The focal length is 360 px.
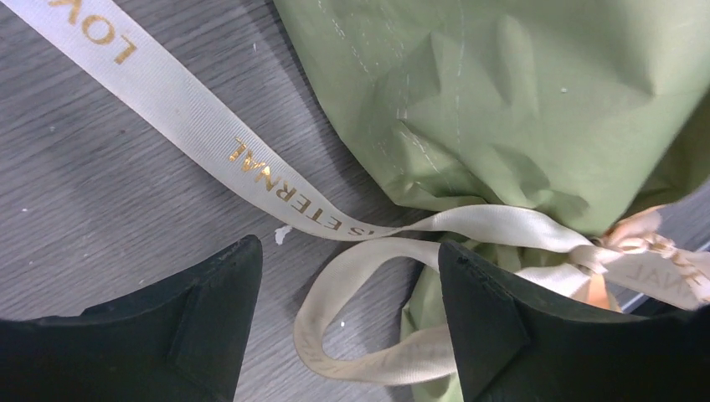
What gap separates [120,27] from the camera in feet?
0.424

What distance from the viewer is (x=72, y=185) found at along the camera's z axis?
0.449 feet

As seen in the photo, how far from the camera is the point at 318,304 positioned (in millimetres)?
181

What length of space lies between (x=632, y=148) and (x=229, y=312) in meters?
0.128

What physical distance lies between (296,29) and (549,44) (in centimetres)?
8.3

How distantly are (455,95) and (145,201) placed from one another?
0.126 m

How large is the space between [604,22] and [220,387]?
137 mm

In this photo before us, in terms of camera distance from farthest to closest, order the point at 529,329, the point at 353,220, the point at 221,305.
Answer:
the point at 353,220, the point at 221,305, the point at 529,329

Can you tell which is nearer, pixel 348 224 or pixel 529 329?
pixel 529 329

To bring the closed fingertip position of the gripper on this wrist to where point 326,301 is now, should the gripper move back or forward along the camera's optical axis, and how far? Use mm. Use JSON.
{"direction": "forward", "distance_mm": 31}

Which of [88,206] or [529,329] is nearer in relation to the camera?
[529,329]

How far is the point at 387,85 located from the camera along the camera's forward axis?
0.413 feet

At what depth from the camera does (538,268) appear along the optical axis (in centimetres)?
14.1

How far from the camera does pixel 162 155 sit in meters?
0.145

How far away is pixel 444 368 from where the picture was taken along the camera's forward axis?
144 millimetres

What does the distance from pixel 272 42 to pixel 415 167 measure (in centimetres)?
7.8

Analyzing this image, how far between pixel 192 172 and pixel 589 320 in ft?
0.472

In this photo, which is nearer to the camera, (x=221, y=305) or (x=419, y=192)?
(x=221, y=305)

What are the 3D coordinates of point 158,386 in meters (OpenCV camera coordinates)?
(-0.040, 0.037, 0.072)

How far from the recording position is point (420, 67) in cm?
11.5

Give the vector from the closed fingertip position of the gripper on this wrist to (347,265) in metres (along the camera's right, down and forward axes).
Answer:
(-0.001, 0.013, 0.028)

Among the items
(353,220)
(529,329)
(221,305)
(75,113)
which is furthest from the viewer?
(353,220)

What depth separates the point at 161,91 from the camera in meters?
0.139

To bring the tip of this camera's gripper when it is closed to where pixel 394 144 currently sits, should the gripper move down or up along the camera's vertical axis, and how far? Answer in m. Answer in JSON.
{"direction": "up", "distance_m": 0.040}

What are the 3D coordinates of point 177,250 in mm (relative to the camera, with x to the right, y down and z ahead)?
(-77, 21, 157)

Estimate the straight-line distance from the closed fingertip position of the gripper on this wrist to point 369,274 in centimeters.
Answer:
3.8

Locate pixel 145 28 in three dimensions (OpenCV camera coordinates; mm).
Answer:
(-77, -65, 132)
